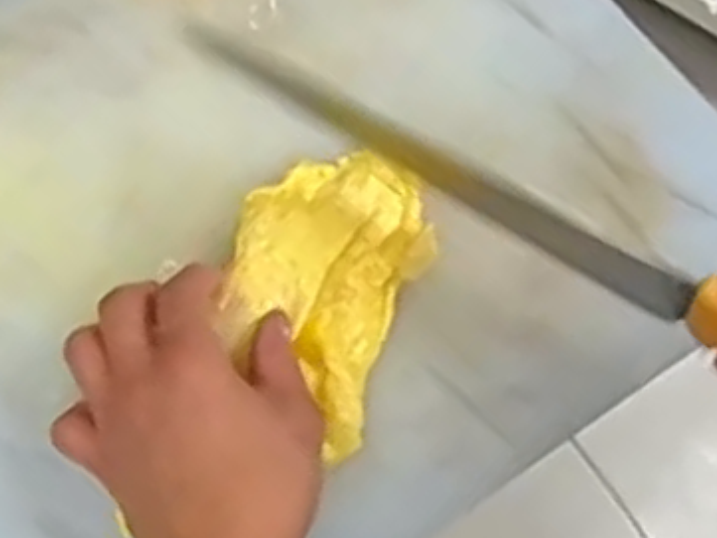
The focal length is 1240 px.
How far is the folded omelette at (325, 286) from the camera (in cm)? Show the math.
Endpoints: (422, 191), (323, 456)
Real size ≈ 12.4 cm
Size in pixels = sqrt((422 - 323)^2 + (456 - 191)^2) = 283 px
Depth = focal length * real size / size in pixels = 1240 * 12.4 / 283 = 54.3 cm
